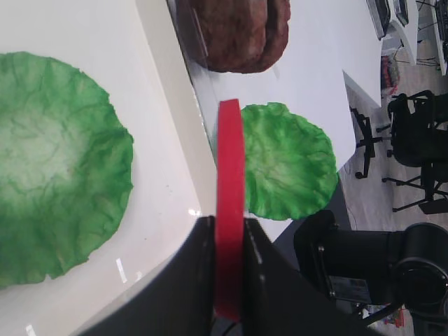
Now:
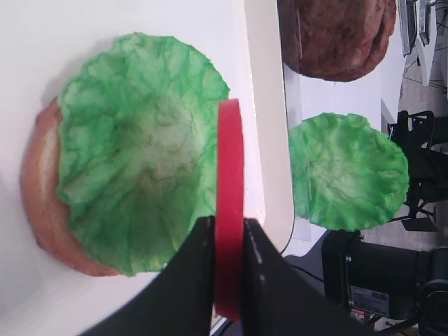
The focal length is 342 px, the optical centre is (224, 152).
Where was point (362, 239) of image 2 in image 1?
[339, 227]
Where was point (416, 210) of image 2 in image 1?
[433, 192]
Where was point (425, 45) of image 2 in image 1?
[404, 25]
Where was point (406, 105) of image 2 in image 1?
[405, 88]
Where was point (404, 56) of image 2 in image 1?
[380, 39]
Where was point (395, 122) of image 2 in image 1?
[379, 105]
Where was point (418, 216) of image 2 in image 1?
[435, 198]
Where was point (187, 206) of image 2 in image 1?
[71, 215]
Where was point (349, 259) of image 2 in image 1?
[322, 249]
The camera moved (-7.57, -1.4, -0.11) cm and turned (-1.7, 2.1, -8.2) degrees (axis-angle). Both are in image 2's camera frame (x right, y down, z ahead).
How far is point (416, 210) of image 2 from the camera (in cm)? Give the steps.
Match in image 1: (433, 192)
Lens distortion: small
With the camera's turn undone = (433, 192) rotated by (1.7, -2.1, 8.2) degrees = (409, 209)
Shift in x = 409 − 416 = -7 px, too small to triangulate
Depth by eye ≈ 336.7 cm
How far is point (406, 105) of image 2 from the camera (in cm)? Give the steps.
Match in image 1: (405, 88)
Lens distortion: small
With the camera's turn undone = (405, 88) rotated by (1.7, -2.1, 8.2) degrees = (398, 104)
Shift in x = 398 − 406 = -8 px, too small to triangulate
Depth by eye ≈ 360.8 cm
